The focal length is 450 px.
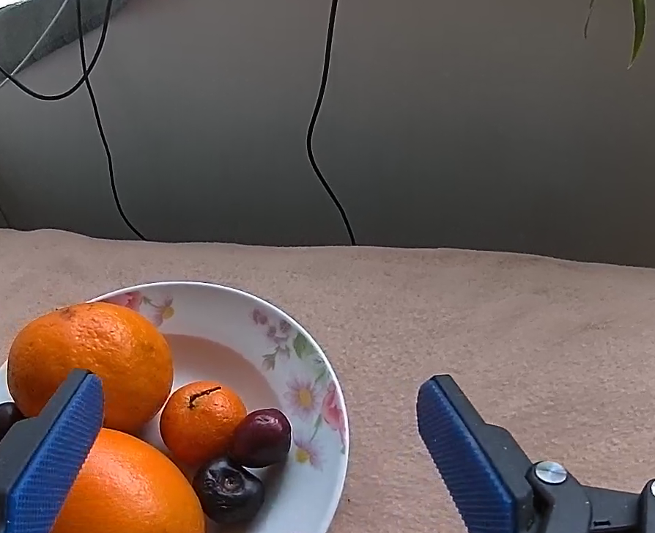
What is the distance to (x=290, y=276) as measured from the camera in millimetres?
268

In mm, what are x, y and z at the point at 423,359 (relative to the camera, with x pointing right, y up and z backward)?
(49, -46, -218)

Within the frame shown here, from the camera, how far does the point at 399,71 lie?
13.17 inches

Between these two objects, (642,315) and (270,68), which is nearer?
(642,315)

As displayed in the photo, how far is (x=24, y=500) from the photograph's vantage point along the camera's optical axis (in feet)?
0.196

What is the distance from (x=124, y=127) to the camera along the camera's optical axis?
39.6 cm

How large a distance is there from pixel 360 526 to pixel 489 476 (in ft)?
0.339

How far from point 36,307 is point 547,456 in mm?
313

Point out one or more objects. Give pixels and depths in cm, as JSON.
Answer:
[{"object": "red cherry", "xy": [264, 437], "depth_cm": 15.4}, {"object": "small mandarin", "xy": [202, 421], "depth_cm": 16.2}]

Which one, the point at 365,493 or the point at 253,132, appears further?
the point at 253,132

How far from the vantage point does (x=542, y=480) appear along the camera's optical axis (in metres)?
0.073

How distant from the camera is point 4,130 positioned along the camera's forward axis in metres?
0.429

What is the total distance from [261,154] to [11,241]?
9.45 inches

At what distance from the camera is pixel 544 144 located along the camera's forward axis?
1.156ft

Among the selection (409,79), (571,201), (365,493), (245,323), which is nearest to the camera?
(365,493)

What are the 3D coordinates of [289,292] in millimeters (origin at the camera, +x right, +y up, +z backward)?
(-22, -15, -259)

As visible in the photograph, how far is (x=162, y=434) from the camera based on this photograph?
6.46 inches

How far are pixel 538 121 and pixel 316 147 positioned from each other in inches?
7.75
